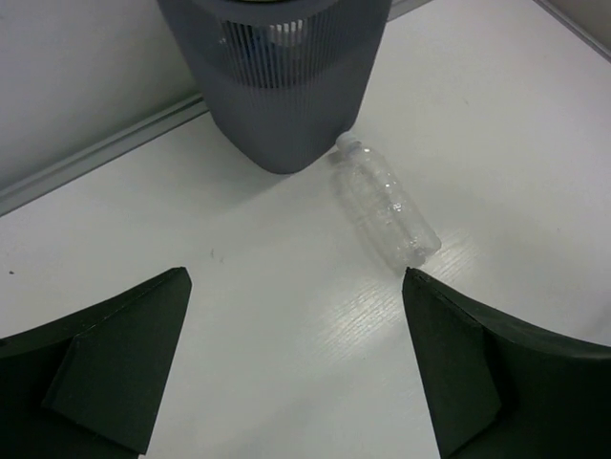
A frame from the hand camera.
> How much extra depth does the spot at pixel [203, 126] have over the spot at pixel [197, 344]?
4.9 inches.
> From where this photo was taken, how far away is the spot at pixel [296, 26]?
12.2 inches.
> By how much does the camera's distance to the spot at pixel [511, 282] exceed its distance to the spot at pixel [462, 309]?
16.1 inches.
> What's the camera depth reading for the spot at pixel [562, 244]?
20.7 inches.
> is the spot at pixel [436, 241] closer than 10 inches to the camera
Reply YES or NO.
NO.
